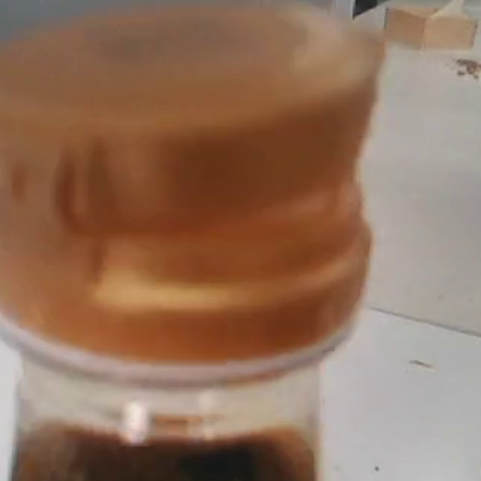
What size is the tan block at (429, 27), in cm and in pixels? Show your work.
Real size ≈ 15.8 cm
Edges: (386, 25), (475, 31)
Size in the image = √((475 - 386)² + (31 - 25)²) = 89 px
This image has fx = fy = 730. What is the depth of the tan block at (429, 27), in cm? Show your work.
Distance = focal length × real size / size in the image = 730 × 15.8 / 89 = 129.6 cm
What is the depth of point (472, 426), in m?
0.39
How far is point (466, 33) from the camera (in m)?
1.31
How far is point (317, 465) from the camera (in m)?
0.36
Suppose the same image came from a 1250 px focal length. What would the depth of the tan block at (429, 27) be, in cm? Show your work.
Distance = focal length × real size / size in the image = 1250 × 15.8 / 89 = 221.9 cm
